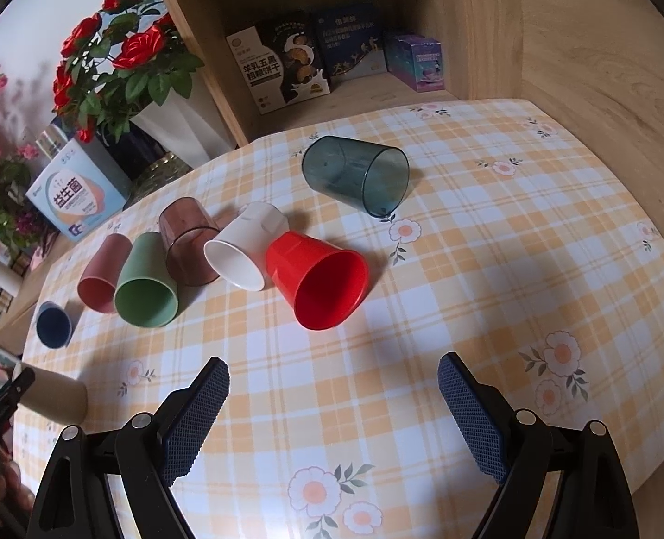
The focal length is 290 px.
Operator: Roughly how far is the red cup at pixel column 322, row 282 from the point at column 296, row 380 in the actual scene? A rough figure will do.
Robot: Somewhere around 0.08 meters.
Operator: Which is the closer of the two, the point at column 431, row 451 or the red cup at pixel column 322, row 282?
Robot: The nearer one is the point at column 431, row 451.
Operator: Could you check if the point at column 230, row 185 is closer to the camera than 0.89 meters? Return a boolean.
Robot: true
Operator: How far does the point at column 296, row 380 lie from the point of view of this shot? A rough figure will do.
Robot: I'd estimate 0.21 meters.
Operator: Compared with the point at column 98, row 373, is the point at column 124, row 191 farther from the camera? Return a boolean.
Robot: true
Operator: I'm trying to tell which is farther from the camera, the point at column 306, row 47 or the point at column 247, row 358.
Robot: The point at column 306, row 47, by depth.
